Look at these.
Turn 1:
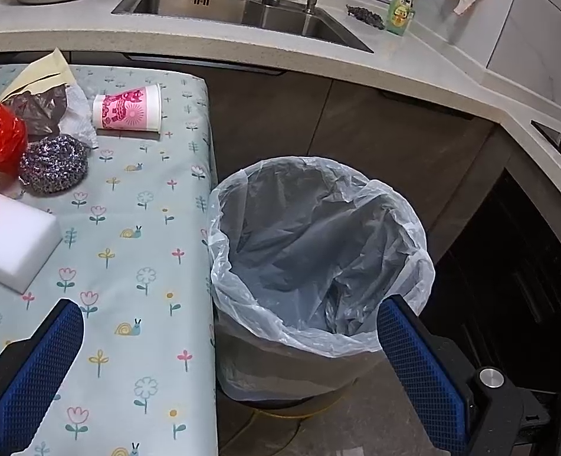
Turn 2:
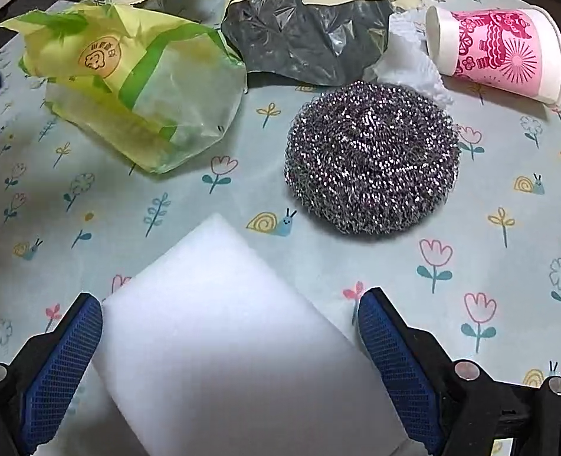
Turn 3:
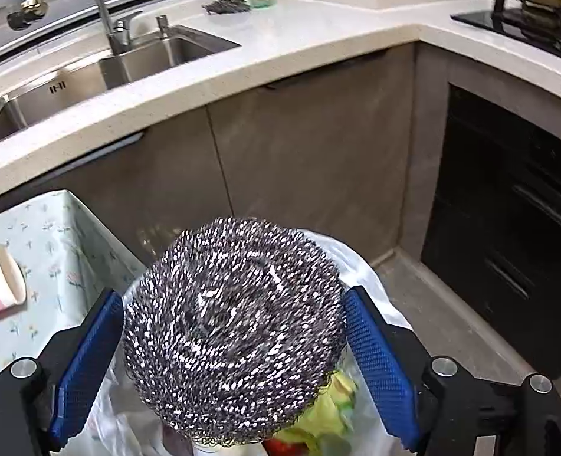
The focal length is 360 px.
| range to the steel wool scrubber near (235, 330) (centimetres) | 9.7 |
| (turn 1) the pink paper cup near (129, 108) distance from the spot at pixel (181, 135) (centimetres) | 7.6 |
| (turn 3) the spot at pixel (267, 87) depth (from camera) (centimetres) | 58.7 |
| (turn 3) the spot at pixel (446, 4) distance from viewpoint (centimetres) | 80.8 |
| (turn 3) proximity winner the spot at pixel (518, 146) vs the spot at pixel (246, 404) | spot at pixel (246, 404) |
